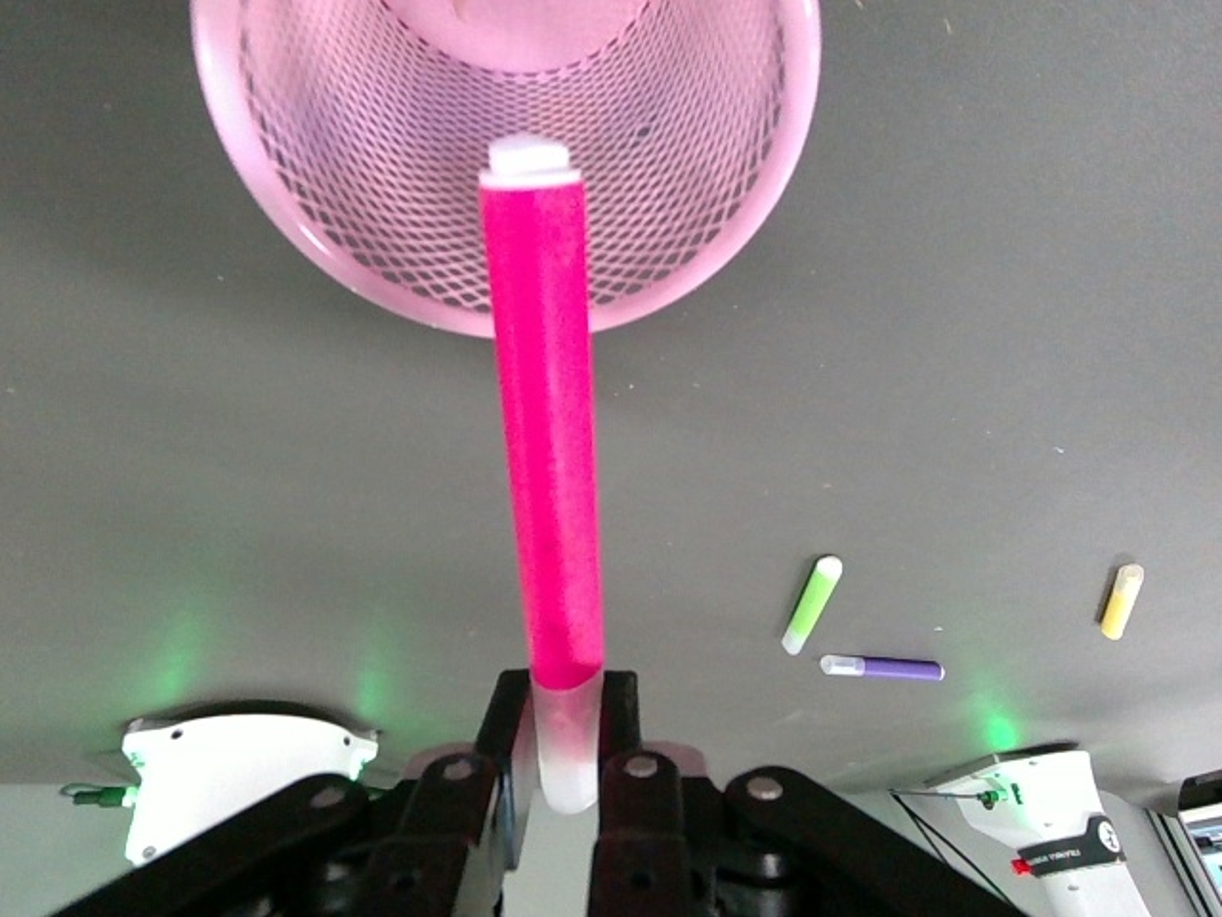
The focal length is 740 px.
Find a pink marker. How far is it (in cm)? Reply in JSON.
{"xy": [531, 199], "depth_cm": 9.3}
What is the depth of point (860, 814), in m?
0.10
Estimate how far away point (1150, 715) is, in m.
0.93
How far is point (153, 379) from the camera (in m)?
0.28
